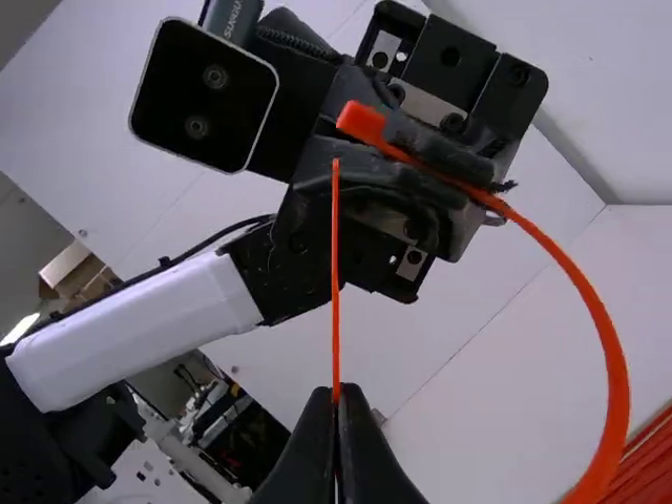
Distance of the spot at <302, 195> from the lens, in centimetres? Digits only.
14.1
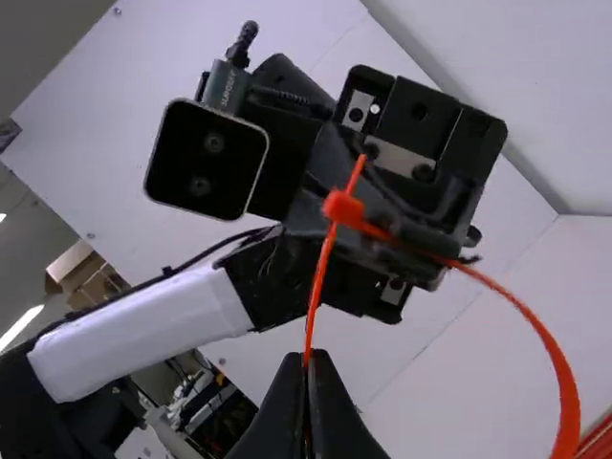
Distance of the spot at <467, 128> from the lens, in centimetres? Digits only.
14.1
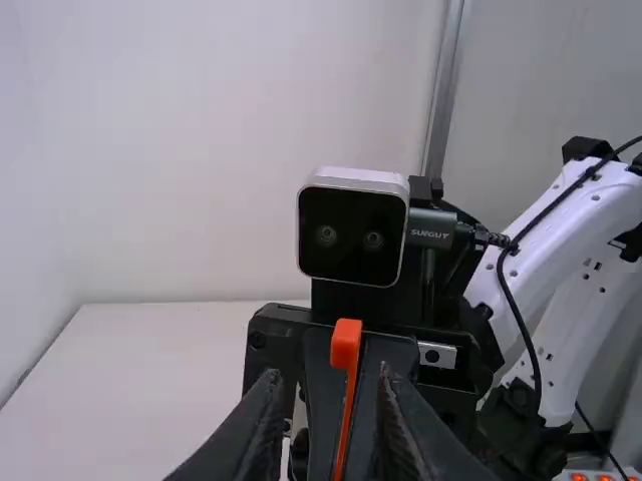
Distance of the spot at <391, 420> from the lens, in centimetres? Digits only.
6.6
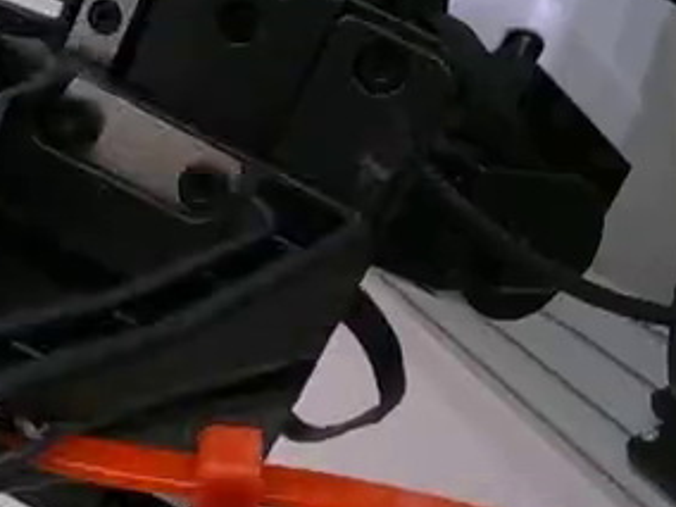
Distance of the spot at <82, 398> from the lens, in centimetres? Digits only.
8.9
